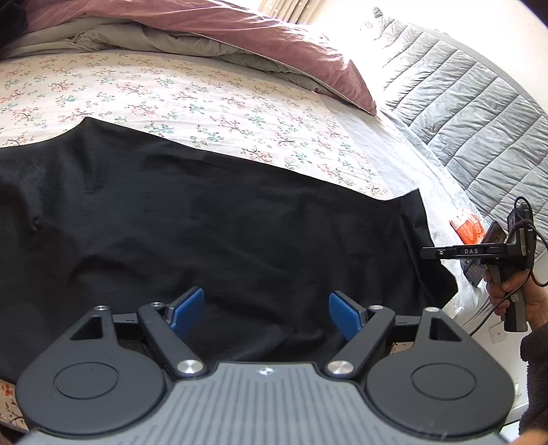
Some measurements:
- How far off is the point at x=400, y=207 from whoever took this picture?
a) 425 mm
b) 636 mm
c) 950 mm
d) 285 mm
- a
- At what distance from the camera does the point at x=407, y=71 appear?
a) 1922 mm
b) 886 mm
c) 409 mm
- b
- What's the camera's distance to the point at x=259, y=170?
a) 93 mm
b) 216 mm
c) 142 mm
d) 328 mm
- d
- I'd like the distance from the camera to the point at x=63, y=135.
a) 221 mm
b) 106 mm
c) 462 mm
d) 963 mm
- a
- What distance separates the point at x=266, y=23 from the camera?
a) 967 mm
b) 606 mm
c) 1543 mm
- b
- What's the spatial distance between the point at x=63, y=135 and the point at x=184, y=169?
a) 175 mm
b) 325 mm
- a
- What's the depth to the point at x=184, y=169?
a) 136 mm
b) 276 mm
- b
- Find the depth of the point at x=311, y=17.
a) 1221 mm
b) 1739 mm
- b
